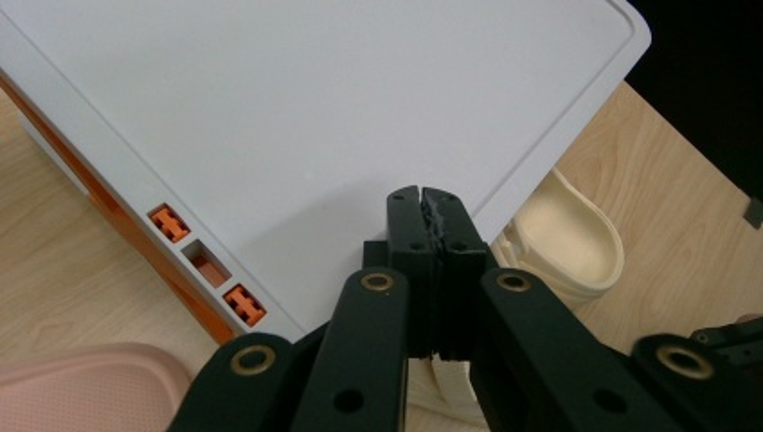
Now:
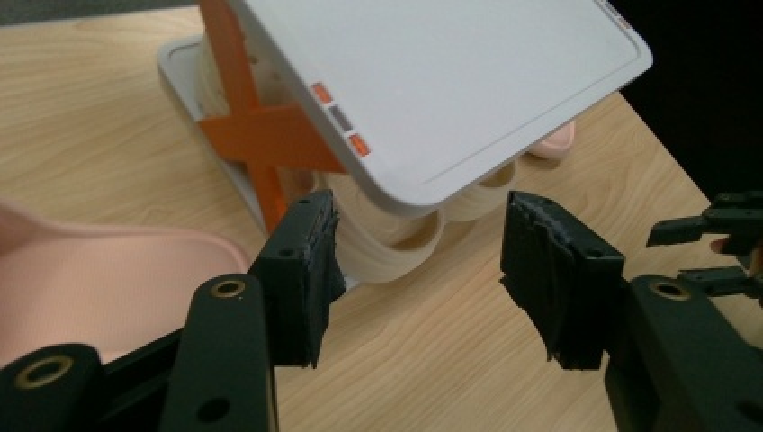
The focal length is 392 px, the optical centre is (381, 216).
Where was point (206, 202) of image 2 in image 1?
[118, 298]
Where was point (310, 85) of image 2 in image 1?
[147, 213]
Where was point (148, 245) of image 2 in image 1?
[31, 394]
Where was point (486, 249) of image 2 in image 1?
hidden
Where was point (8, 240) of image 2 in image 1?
out of view
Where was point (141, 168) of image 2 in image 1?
[21, 272]
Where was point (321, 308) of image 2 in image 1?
on the gripper
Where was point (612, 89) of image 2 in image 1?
[612, 88]
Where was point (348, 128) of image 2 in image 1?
[222, 279]
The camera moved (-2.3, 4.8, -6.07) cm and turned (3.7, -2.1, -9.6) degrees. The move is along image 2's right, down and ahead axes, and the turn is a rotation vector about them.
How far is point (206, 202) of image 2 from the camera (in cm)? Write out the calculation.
Match in image 1: (118, 298)
Lens distortion: small
Corrected for the turn = (118, 298) rotated by (-3.7, 2.1, 9.6) degrees = (123, 279)
Shift in x = 123 - 206 = -83 px
Pixels from centre = 123 - 381 = -258 px
Depth = (focal length * move right - pixels from centre * move ahead) / shift = (392 * (-2.3) - (-258) * (-6.07)) / (-83) = (-901.6 - 1566.06) / (-83) = -2467.66 / (-83) = 29.7 cm
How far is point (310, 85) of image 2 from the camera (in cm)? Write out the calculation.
Match in image 1: (147, 213)
Lens distortion: small
Corrected for the turn = (147, 213) rotated by (-3.7, 2.1, 9.6) degrees = (168, 201)
Shift in x = 168 - 310 = -142 px
Pixels from centre = 168 - 381 = -213 px
Depth = (focal length * move right - pixels from centre * move ahead) / shift = (392 * (-2.3) - (-213) * (-6.07)) / (-142) = (-901.6 - 1292.91) / (-142) = -2194.51 / (-142) = 15.5 cm
